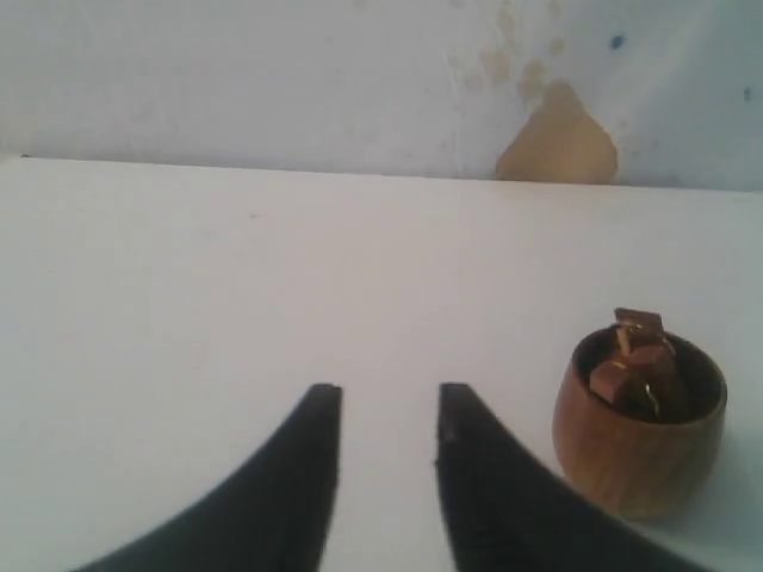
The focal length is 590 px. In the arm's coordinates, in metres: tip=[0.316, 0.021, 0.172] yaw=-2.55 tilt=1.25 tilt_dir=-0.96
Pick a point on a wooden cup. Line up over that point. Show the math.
Wooden cup: at (639, 429)
Going straight down, the gripper lands: below the picture
Gap right in the picture ≈ 0.101 m
Gap up in the picture ≈ 0.073 m
Picture right, in the arm's axes = (cos(yaw), sin(yaw)) = (cos(-2.55), sin(-2.55)) = (-0.830, -0.558)
Picture up, in the arm's axes = (-sin(yaw), cos(yaw)) = (0.558, -0.830)
Move = gap right · picture right + gap up · picture up = 0.101 · (-0.830, -0.558) + 0.073 · (0.558, -0.830) = (-0.043, -0.117) m
New position = tip + move = (0.316, 0.021) + (-0.043, -0.117) = (0.273, -0.096) m
Length of the move = √((-0.043)² + (-0.117)²) = 0.125 m
Lined up already (within 0.02 m)? 0.125 ≥ 0.02, so no
